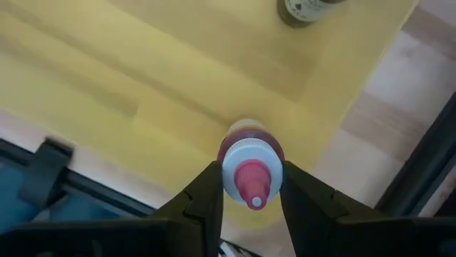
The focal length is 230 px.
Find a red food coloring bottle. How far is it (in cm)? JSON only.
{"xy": [249, 171], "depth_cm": 9.0}
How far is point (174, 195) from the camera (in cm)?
21.1
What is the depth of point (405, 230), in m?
0.04
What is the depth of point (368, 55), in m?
0.19
